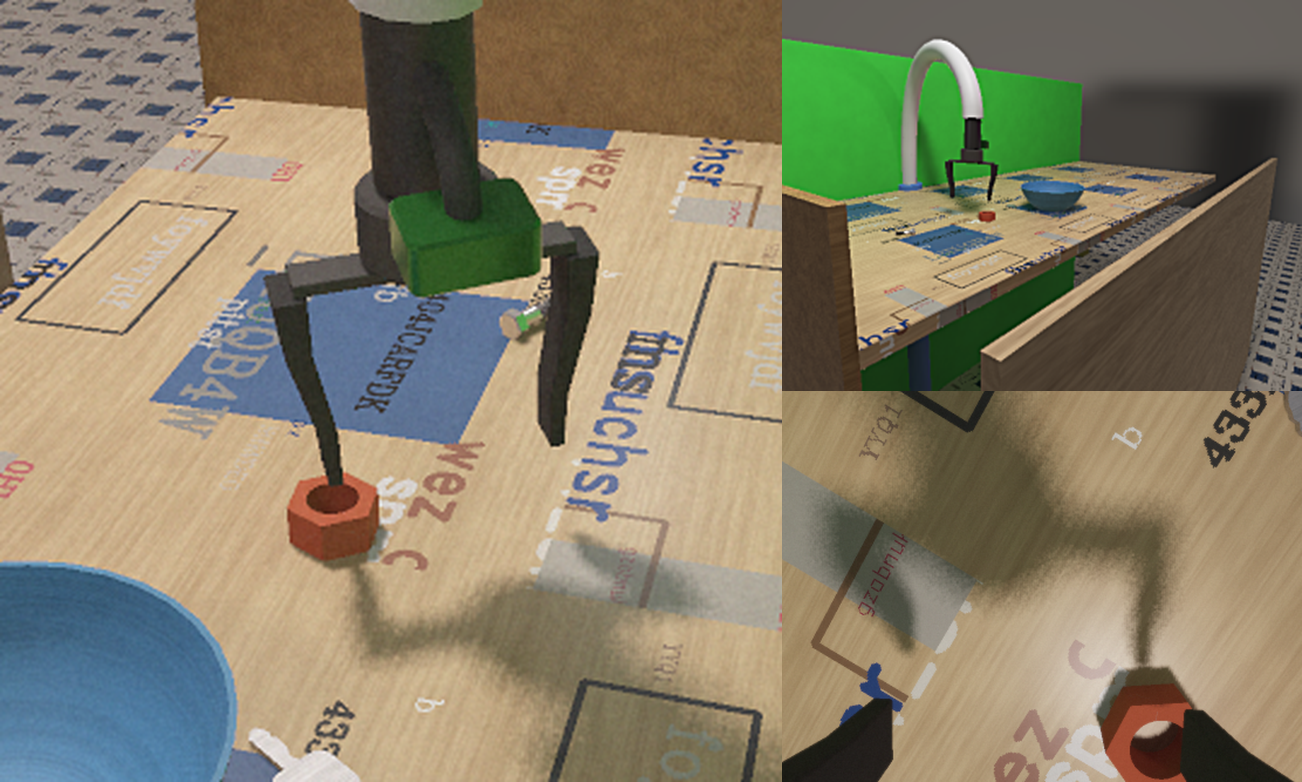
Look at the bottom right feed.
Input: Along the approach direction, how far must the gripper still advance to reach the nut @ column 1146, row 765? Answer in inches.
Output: 1.5 in
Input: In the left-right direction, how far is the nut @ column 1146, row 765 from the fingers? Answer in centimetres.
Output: right 4.6 cm
